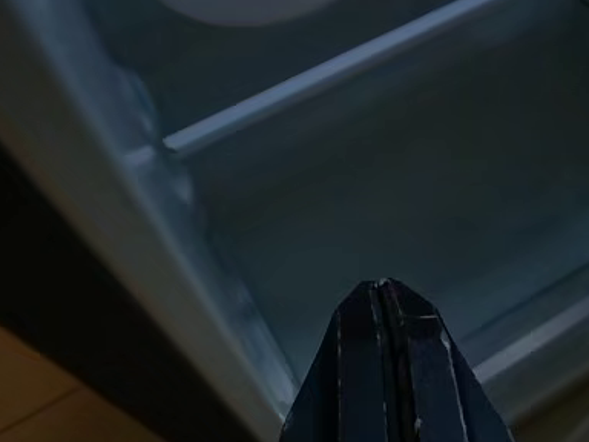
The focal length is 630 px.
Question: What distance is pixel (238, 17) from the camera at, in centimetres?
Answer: 28.9 cm

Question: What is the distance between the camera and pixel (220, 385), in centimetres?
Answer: 20.3 cm

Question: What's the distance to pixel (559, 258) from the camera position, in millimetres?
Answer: 510 mm

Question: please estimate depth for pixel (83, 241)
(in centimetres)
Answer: 12.9 cm

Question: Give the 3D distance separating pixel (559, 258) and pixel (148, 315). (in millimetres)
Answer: 438 mm

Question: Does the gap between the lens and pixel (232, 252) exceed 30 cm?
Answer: yes

